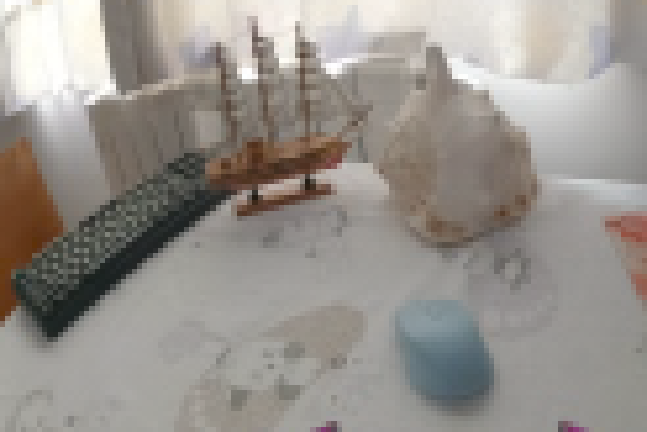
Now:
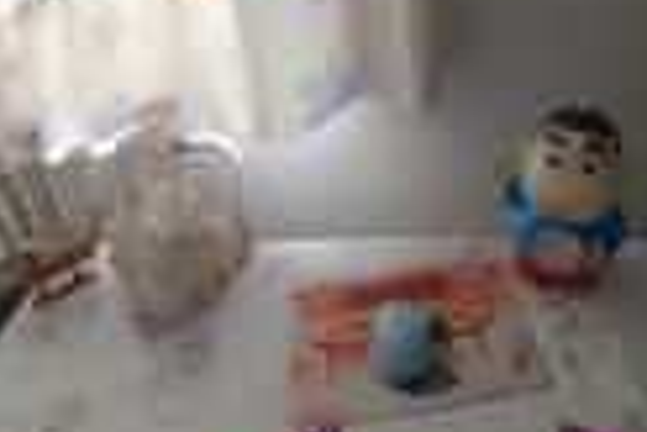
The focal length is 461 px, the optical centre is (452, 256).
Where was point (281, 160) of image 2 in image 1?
[526, 114]
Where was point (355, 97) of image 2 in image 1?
[615, 59]
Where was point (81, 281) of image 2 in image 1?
[314, 192]
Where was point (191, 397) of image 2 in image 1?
[529, 308]
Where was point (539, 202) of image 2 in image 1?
out of view
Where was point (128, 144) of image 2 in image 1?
[361, 71]
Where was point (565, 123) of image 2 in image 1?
out of view
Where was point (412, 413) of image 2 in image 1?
out of view
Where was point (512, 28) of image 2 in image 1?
out of view
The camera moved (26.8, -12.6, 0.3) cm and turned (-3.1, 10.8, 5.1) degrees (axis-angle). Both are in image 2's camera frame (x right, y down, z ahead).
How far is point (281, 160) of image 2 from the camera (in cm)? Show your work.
Match in image 1: (526, 114)
Lens distortion: too large to triangulate
Estimated depth ≈ 78.3 cm
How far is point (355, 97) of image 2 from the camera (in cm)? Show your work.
Match in image 1: (615, 59)
Lens distortion: too large to triangulate
Estimated depth ≈ 70.8 cm
